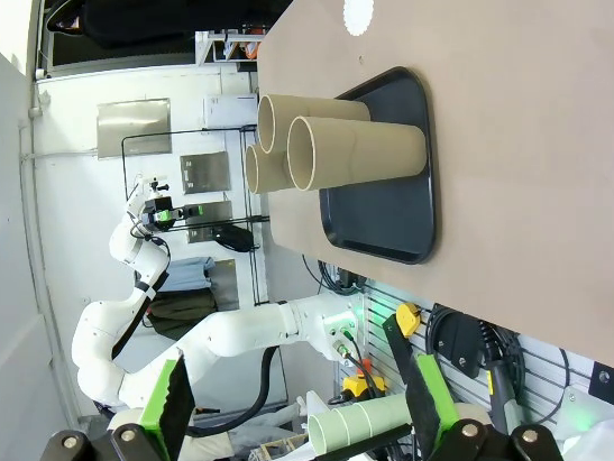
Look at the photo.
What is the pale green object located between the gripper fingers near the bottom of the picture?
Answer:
A pale green cup
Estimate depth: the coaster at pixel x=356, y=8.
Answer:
about 59 centimetres
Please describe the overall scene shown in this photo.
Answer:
The photo appears sideways and shows a workspace with a table holding a black tray and several tan cups. White robot arms are visible beside it, along with cables, equipment and hanging garments. Gripper fingers with bright green pads extend into view at the bottom edge.
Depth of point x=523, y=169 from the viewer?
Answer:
about 35 centimetres
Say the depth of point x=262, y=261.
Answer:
about 454 centimetres
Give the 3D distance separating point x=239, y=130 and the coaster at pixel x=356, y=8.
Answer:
about 390 centimetres
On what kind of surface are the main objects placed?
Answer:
They are placed on a plain, light brown tabletop.
